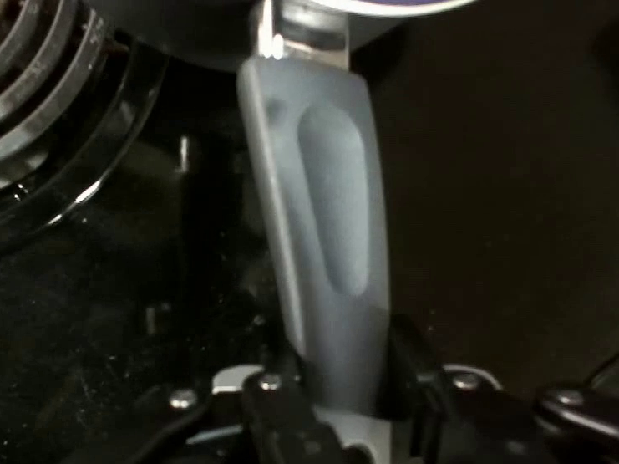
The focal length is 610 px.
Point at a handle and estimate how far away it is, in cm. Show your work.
Position in the image: (306, 99)
Endpoints: (296, 58), (367, 413)
Apparent size = √((367 - 296)² + (413 - 58)²) = 362 px
Actual size ≈ 9.4 cm
Depth = focal length · actual size / apparent size = 610 · 9.4 / 362 = 15.8 cm
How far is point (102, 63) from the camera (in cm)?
23.7
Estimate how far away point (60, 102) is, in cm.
22.9
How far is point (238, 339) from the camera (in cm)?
26.1
